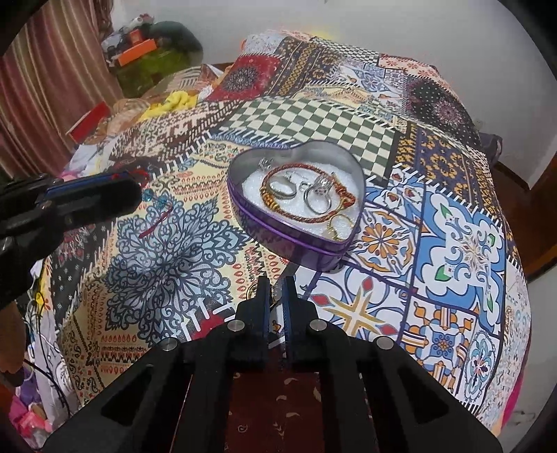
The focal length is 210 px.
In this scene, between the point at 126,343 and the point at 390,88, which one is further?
the point at 390,88

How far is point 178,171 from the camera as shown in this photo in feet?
0.68

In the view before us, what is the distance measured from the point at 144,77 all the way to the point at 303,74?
132.8 centimetres

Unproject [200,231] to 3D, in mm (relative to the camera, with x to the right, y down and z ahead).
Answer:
(-55, 0, 159)

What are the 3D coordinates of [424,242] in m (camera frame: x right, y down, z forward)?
(0.128, 0.010, 0.147)

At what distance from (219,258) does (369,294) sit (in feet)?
0.34

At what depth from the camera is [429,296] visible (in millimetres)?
118

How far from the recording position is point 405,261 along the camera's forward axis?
0.14 m

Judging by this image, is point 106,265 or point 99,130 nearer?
point 106,265

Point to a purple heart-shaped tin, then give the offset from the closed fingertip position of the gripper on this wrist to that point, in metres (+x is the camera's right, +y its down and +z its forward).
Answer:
(296, 239), offset (0.013, -0.031, -0.007)

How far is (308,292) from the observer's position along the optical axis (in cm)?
12.8

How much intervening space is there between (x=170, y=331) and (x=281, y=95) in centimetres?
50.5

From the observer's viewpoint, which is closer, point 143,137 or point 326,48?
point 143,137

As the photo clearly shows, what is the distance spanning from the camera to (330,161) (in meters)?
0.16

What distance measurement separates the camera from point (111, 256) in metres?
0.16

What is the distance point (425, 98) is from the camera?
1.319ft

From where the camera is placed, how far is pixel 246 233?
6.07 inches

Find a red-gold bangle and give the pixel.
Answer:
[278,205]

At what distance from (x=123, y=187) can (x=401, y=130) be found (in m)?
0.30

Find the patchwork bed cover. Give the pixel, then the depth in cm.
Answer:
(453, 244), 14.0 cm
